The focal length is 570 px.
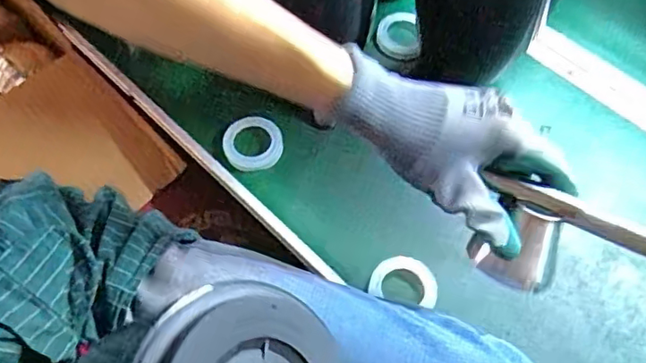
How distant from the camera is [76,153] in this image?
655 millimetres

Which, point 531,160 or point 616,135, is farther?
point 616,135

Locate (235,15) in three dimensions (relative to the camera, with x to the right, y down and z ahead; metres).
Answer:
(-0.054, -0.103, 0.354)

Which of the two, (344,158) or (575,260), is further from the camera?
(344,158)

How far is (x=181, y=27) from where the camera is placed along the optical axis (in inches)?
14.40

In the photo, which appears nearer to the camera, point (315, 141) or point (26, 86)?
point (315, 141)

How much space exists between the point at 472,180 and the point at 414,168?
3.8 cm

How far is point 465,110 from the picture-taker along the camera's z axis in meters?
0.37

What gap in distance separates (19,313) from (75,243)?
0.06 meters

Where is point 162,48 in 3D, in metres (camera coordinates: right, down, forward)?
(-0.109, -0.090, 0.389)

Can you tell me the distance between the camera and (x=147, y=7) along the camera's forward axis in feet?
1.18

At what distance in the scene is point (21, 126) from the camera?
683 millimetres

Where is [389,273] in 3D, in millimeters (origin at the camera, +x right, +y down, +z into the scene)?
(59, 81, 507)

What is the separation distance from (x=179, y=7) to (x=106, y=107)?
0.35 m

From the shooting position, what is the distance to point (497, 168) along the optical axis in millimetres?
389

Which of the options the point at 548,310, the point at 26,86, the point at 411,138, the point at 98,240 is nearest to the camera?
the point at 411,138

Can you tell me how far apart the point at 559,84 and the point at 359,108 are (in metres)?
0.34

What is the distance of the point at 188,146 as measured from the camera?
57.7 centimetres

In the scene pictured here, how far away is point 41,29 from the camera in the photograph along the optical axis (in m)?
0.75

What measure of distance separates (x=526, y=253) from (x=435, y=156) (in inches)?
3.68

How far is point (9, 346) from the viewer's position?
37.0 centimetres

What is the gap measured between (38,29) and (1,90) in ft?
0.34

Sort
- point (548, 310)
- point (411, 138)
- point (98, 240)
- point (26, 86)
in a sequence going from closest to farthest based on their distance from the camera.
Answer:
point (411, 138) → point (98, 240) → point (548, 310) → point (26, 86)
